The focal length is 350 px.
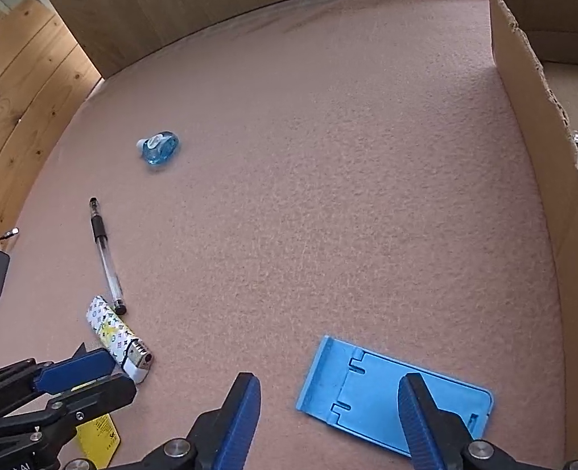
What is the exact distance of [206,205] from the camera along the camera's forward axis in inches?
9.01

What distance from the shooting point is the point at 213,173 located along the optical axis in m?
0.241

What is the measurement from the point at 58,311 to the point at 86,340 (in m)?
0.069

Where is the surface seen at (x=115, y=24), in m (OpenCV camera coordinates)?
(-0.281, -0.343, 0.434)

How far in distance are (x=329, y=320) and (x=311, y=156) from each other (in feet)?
0.332

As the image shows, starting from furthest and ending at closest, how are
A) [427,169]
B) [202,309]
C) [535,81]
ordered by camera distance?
[202,309] → [427,169] → [535,81]

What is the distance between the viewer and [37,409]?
23.2cm

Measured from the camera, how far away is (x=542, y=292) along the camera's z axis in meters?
0.118

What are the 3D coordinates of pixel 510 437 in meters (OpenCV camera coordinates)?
(0.085, 0.076, 0.098)

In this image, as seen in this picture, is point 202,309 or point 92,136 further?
point 92,136

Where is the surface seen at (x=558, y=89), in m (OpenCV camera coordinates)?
(0.156, -0.097, 0.152)

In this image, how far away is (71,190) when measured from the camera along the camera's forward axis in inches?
14.29

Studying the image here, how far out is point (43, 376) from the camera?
168 millimetres

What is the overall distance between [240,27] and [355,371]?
39.4cm

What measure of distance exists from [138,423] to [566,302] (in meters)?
0.232

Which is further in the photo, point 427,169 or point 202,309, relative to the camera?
point 202,309

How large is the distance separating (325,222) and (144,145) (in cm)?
19.3

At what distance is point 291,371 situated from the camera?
15.2cm

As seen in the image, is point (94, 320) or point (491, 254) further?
point (94, 320)

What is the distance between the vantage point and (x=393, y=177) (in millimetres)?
176

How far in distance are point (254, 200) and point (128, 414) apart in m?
0.155

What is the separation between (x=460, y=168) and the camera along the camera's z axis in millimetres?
162

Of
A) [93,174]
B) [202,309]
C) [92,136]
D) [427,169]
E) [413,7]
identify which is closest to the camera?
[427,169]
